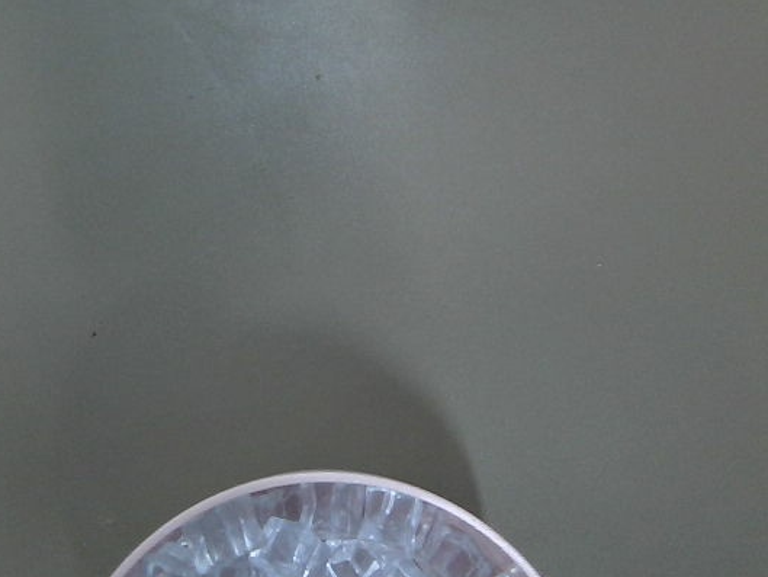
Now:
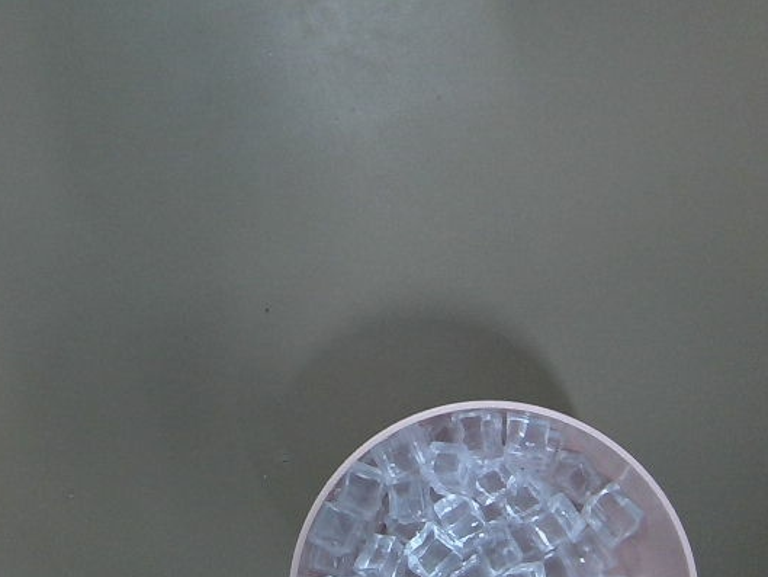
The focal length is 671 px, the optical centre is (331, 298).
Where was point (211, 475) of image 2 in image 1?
[14, 541]
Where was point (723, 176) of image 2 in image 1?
[660, 186]
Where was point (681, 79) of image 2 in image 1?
[613, 66]
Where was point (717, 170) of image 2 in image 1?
[653, 179]
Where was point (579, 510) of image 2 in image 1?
out of view
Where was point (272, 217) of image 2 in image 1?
[104, 216]
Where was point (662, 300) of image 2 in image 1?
[582, 335]
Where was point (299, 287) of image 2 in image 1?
[136, 305]
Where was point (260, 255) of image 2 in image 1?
[88, 263]
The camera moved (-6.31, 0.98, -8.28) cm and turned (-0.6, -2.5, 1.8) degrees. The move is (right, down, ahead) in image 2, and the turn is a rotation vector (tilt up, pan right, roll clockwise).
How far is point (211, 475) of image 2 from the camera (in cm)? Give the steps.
In image 1: (14, 541)
Lens distortion: small
Corrected for the turn = (14, 541) rotated by (0.6, 2.5, -1.8) degrees = (58, 538)
Disparity in x = 58 − 211 = -153 px
Pixels from centre = 58 − 331 = -273 px
Depth = (focal length × move right − pixels from centre × move ahead) / disparity = (671 × (-6.31) − (-273) × (-8.28)) / (-153) = (-4234.01 − 2260.44) / (-153) = -6494.45 / (-153) = 42.4 cm
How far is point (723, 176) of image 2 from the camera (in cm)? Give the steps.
In image 1: (660, 186)
Lens distortion: small
Corrected for the turn = (660, 186) rotated by (0.6, 2.5, -1.8) degrees = (694, 165)
Disparity in x = 694 − 723 = -29 px
Pixels from centre = 694 − 331 = 363 px
Depth = (focal length × move right − pixels from centre × move ahead) / disparity = (671 × (-6.31) − 363 × (-8.28)) / (-29) = (-4234.01 − (-3005.64)) / (-29) = -1228.37 / (-29) = 42.4 cm
